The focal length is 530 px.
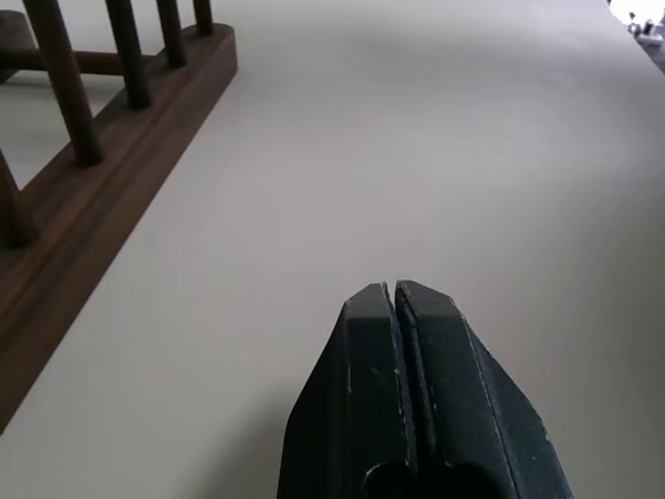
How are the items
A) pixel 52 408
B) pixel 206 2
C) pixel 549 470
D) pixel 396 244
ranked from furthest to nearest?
pixel 206 2 > pixel 396 244 > pixel 52 408 > pixel 549 470

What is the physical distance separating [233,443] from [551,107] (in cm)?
21.0

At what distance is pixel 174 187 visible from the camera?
0.19 m

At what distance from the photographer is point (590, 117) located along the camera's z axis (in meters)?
0.24

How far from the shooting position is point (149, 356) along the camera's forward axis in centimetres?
13.7

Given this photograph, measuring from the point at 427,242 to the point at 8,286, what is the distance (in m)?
0.12

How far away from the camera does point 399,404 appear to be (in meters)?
0.06

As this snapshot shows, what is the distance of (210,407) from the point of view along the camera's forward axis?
12.6 cm

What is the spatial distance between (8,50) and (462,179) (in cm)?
20.7

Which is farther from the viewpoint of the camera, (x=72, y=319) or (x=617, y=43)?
(x=617, y=43)

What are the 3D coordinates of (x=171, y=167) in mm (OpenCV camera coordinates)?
(-60, -30, 198)

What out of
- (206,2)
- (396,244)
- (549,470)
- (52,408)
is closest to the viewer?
(549,470)

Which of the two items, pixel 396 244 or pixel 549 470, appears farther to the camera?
pixel 396 244

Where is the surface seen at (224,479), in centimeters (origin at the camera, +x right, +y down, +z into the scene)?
(-2.3, 4.9, 11.1)

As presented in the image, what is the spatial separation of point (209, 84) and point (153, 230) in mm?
80

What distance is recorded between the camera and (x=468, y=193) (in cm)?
19.1

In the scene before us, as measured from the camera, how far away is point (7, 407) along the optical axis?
11.8cm

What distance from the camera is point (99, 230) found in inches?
5.97

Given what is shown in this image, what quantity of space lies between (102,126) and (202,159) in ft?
0.13

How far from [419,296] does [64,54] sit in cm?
12.0

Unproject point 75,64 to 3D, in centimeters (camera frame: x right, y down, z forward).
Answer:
(-7.1, -5.1, 14.7)

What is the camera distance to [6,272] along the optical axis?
0.414 ft
